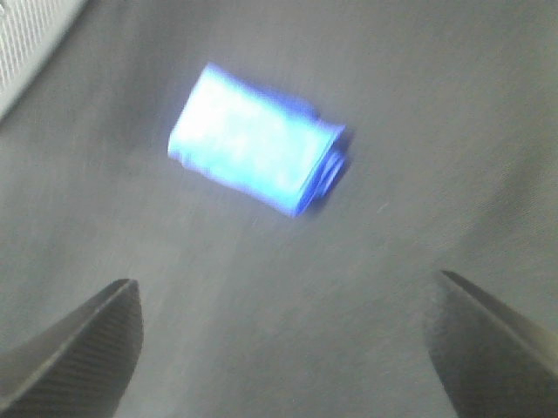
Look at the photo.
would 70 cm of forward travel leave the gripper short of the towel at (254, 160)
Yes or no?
No
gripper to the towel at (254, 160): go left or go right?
The answer is left.
